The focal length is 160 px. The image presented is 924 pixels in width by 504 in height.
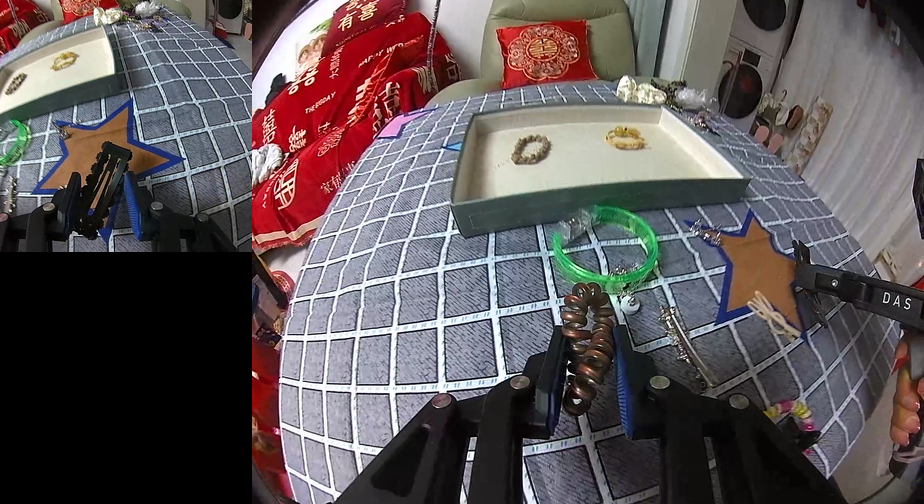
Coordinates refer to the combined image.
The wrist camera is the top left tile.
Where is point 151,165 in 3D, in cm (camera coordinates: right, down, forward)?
(2.5, 3.8, 15.0)

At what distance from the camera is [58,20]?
90.2 centimetres

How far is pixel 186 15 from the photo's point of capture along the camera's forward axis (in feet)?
1.944

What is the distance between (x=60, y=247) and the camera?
110mm

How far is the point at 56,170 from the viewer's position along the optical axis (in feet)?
0.524

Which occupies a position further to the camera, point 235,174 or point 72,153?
point 72,153

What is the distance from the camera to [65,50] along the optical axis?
322 mm

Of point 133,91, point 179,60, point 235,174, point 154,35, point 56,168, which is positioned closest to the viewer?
point 235,174

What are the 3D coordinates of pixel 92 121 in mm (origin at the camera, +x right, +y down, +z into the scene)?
(-41, -6, 192)

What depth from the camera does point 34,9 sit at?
106.6cm

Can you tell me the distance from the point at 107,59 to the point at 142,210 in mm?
253

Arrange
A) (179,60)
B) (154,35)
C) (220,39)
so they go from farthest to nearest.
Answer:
1. (220,39)
2. (154,35)
3. (179,60)

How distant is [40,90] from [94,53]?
0.127 meters

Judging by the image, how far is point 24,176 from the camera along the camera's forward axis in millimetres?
159

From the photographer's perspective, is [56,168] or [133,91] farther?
[133,91]

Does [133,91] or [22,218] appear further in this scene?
[133,91]

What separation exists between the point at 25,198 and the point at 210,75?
0.994 feet

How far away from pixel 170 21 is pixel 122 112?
0.352 meters

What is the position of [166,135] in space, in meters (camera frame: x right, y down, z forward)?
(0.044, 0.010, 0.166)

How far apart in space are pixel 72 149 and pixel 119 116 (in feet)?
0.222

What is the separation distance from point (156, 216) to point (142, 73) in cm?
20.3

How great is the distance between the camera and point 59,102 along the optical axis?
199 mm

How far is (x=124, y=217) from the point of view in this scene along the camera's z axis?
0.125 metres
